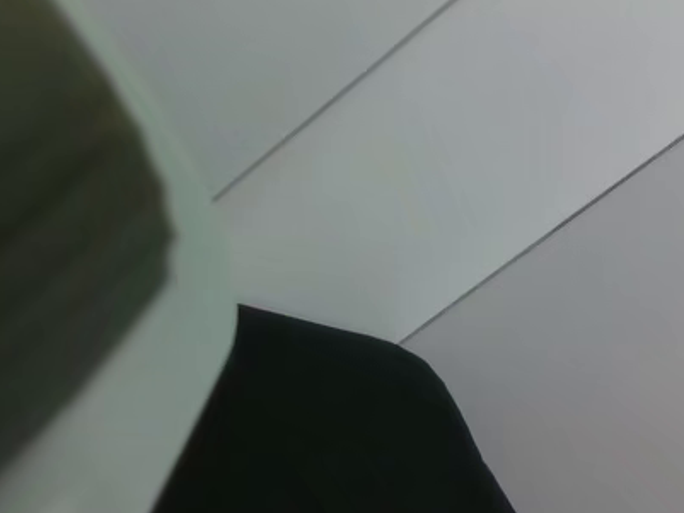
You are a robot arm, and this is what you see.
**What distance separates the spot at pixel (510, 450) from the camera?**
82.8 cm

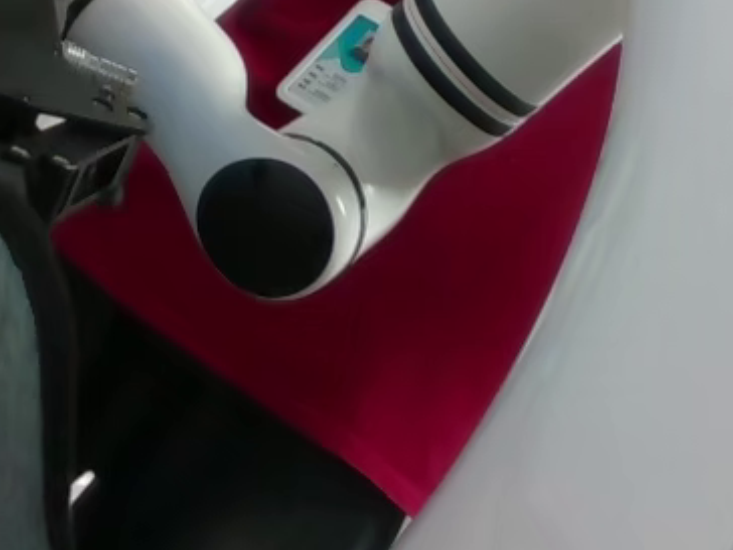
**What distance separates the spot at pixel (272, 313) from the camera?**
82.8 cm

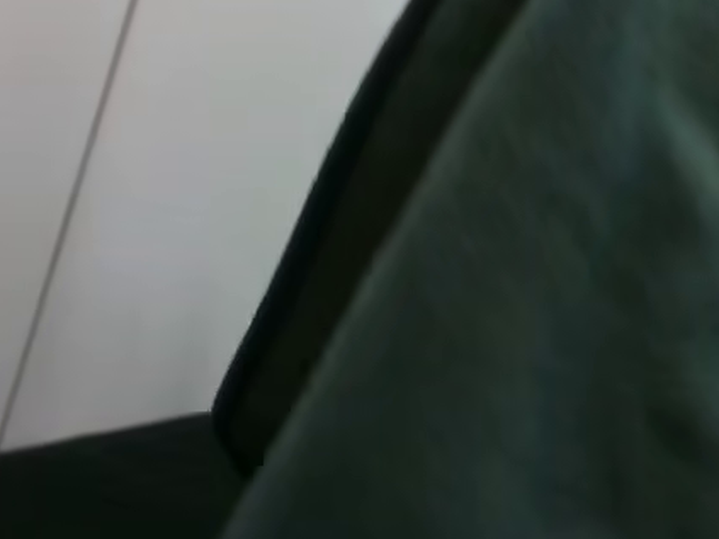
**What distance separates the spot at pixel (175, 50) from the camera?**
58.6 cm

